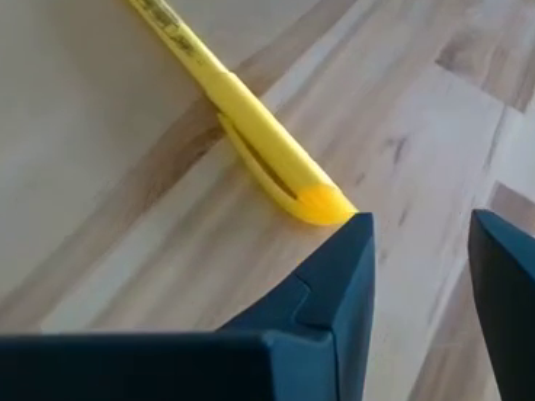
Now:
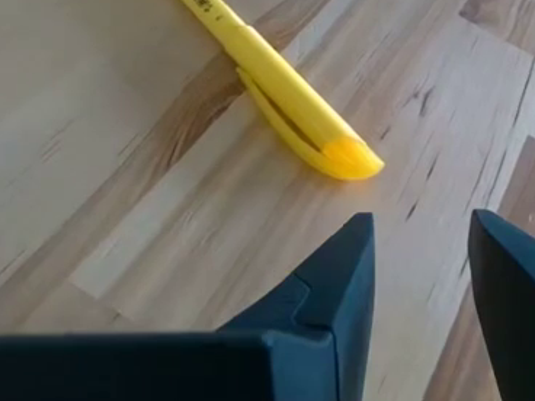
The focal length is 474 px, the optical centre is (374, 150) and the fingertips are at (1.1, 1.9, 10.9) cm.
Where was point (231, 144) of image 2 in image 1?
[208, 190]
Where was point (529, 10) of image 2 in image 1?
[502, 59]
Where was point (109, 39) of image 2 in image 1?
[92, 82]
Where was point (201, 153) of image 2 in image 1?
[178, 197]
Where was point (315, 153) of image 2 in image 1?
[291, 200]
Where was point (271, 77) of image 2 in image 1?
[250, 123]
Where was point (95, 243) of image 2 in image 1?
[68, 288]
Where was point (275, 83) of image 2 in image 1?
[254, 129]
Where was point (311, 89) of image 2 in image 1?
[289, 135]
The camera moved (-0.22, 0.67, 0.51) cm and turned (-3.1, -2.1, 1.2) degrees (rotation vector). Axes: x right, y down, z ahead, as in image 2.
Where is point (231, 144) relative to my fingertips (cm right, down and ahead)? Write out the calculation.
Match in image 1: (208, 190)
Lens distortion: small
Without the rotation = (208, 190) rotated by (3.1, 2.1, -1.2) degrees = (228, 167)
Disparity in y = 167 − 144 = 23 px
Pixels from centre = 167 − 150 = 17 px
Depth = (focal length × move down − pixels from centre × move ahead) ÷ disparity = (474 × 0.67 − 17 × 0.51) ÷ 23 = (317.58 − 8.67) ÷ 23 = 308.91 ÷ 23 = 13.4 cm
Right of the camera = (x − centre x) × depth ÷ focal length = (231 − 374) × 13.4 ÷ 474 = -4.0 cm
Down from the camera = (y − centre y) × depth ÷ focal length = (144 − 150) × 13.4 ÷ 474 = -0.2 cm
Offset = (right, down, depth) − fingertips = (-4.0, -0.2, 13.4) − (1.1, 1.9, 10.9) = (-5.1, -2.1, 2.5) cm
Would the fingertips close on that exact spot? no
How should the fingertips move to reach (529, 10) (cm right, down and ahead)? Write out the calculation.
Match in image 1: (502, 59)
Lens distortion: small
Without the rotation = (502, 59) rotated by (3.1, 2.1, -1.2) degrees = (520, 28)
Disparity in y = 28 − 10 = 18 px
Pixels from centre = 28 − 150 = -122 px
Depth = (focal length × move down − pixels from centre × move ahead) ÷ disparity = (474 × 0.67 − (-122) × 0.51) ÷ 18 = (317.58 − (-62.22)) ÷ 18 = 379.8 ÷ 18 = 21.1 cm
Right of the camera = (x − centre x) × depth ÷ focal length = (529 − 374) × 21.1 ÷ 474 = 6.9 cm
Down from the camera = (y − centre y) × depth ÷ focal length = (10 − 150) × 21.1 ÷ 474 = -6.2 cm
Offset = (right, down, depth) − fingertips = (6.9, -6.2, 21.1) − (1.1, 1.9, 10.9) = (5.8, -8.1, 10.2) cm
Would the fingertips close on that exact spot? no
